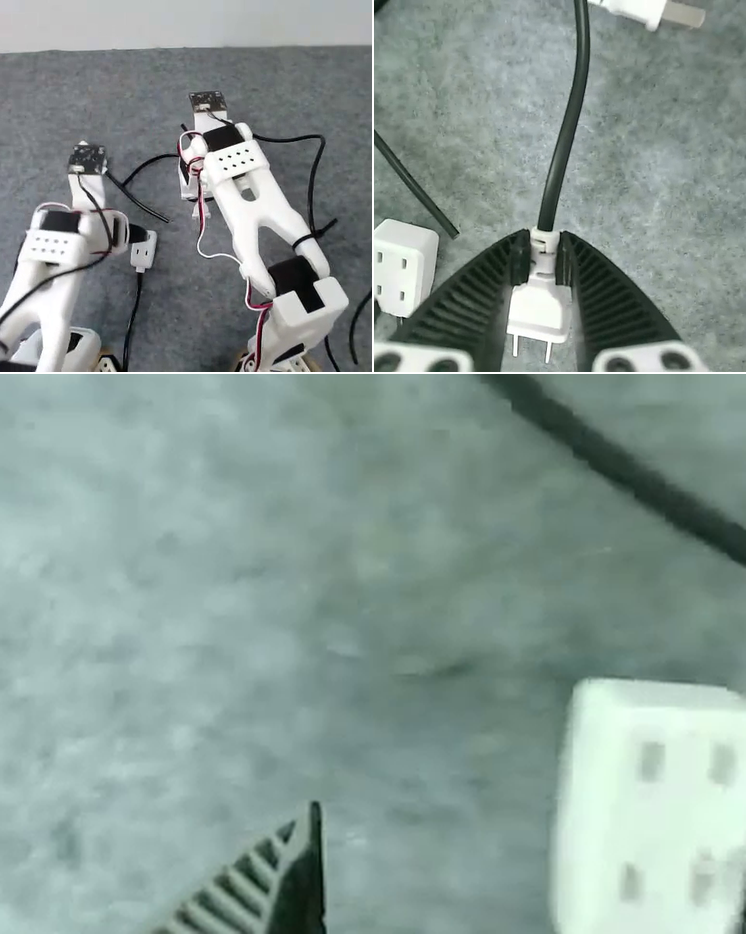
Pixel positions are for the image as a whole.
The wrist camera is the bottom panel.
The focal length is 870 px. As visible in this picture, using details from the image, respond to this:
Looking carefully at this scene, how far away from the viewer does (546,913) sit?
16.4 cm

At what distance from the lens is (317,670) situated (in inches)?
6.29

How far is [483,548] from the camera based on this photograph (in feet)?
0.518

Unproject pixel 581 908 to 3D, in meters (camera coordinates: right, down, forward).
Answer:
(0.036, 0.043, 0.146)

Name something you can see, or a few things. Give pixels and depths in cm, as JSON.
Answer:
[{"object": "outlet socket", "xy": [661, 823], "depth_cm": 13.9}]

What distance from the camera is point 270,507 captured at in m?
0.157

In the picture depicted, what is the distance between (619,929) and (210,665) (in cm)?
8.5

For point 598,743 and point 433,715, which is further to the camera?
point 433,715

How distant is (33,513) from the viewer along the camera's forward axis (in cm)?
15.7

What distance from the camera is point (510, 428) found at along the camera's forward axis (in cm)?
15.6

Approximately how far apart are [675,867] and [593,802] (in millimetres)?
18

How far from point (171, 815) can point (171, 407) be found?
7.3 cm

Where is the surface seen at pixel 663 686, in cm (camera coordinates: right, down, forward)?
(4.9, 0.5, 14.4)

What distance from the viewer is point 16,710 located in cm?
16.0

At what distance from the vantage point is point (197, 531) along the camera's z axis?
0.157 metres

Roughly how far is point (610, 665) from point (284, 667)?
61 mm
